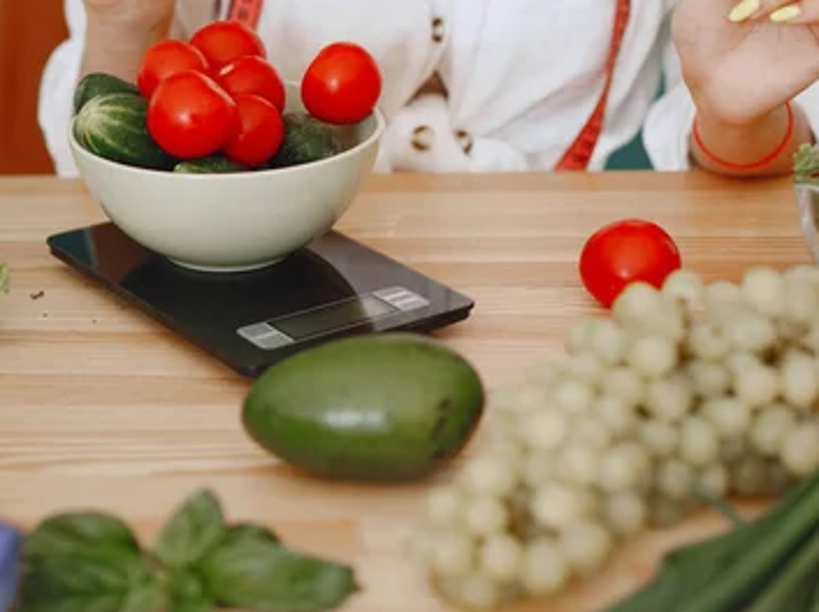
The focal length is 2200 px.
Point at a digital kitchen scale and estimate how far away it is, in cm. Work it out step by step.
Position in the image: (267, 293)
Opposite edges: (54, 256), (467, 311)
Span in the image = sqrt((467 - 54)^2 + (311 - 256)^2) = 417 px
Real span: about 23.9 cm
Depth = focal length * real span / span in the image = 2200 * 23.9 / 417 = 126.1 cm
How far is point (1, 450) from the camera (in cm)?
112.2
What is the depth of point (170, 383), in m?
1.192
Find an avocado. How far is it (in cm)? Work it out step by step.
Position in the image: (367, 409)
Opposite edges: (242, 418), (483, 399)
Span in the image = sqrt((483 - 242)^2 + (418 - 399)^2) = 242 px
Real span: about 11.6 cm
Depth = focal length * real span / span in the image = 2200 * 11.6 / 242 = 105.5 cm
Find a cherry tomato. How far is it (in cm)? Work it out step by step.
Position in the image: (627, 258)
Opposite edges: (581, 274), (673, 242)
Span in the image = sqrt((673 - 581)^2 + (274 - 242)^2) = 97 px
Real span: about 5.6 cm
Depth = focal length * real span / span in the image = 2200 * 5.6 / 97 = 127.0 cm
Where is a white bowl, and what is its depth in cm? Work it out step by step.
Position in the image: (233, 202)
Opposite edges: (107, 216), (360, 186)
Span in the image = sqrt((360 - 107)^2 + (216 - 186)^2) = 255 px
Real span: about 14.6 cm
Depth = focal length * real span / span in the image = 2200 * 14.6 / 255 = 126.0 cm
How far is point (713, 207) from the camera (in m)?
1.445
